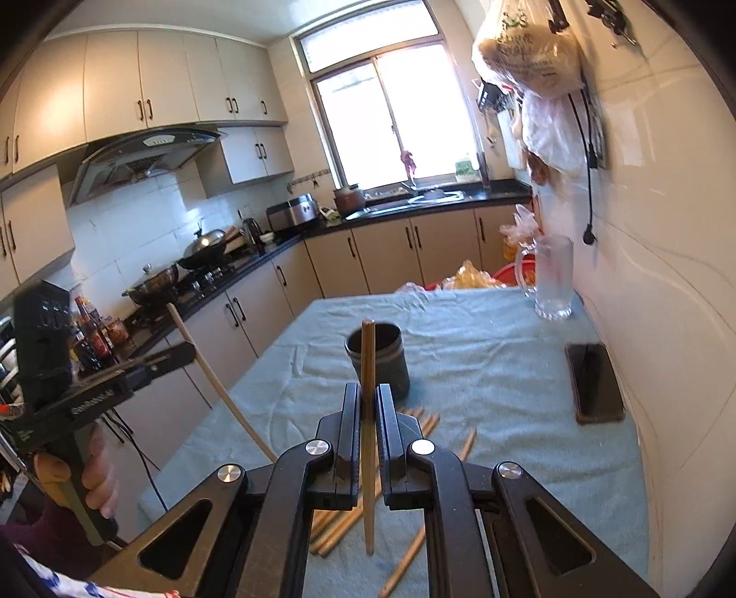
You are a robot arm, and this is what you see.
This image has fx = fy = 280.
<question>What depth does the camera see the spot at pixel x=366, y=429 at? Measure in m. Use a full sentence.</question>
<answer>The camera is separated from the spot at pixel x=366, y=429 by 0.11 m.</answer>
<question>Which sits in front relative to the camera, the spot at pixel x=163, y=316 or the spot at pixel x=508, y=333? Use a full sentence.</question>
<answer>The nearer to the camera, of the spot at pixel x=163, y=316 and the spot at pixel x=508, y=333, is the spot at pixel x=508, y=333.</answer>
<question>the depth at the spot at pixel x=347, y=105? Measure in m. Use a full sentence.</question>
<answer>The spot at pixel x=347, y=105 appears at a camera distance of 1.79 m.</answer>
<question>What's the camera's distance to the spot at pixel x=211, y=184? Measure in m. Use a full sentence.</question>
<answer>Relative to the camera, the spot at pixel x=211, y=184 sits at a depth of 1.57 m.</answer>
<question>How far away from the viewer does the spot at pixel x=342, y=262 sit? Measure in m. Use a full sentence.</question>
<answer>From the viewpoint of this photo, the spot at pixel x=342, y=262 is 1.82 m away.</answer>
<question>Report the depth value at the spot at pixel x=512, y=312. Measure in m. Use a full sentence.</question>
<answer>The spot at pixel x=512, y=312 has a depth from the camera of 0.52 m.</answer>
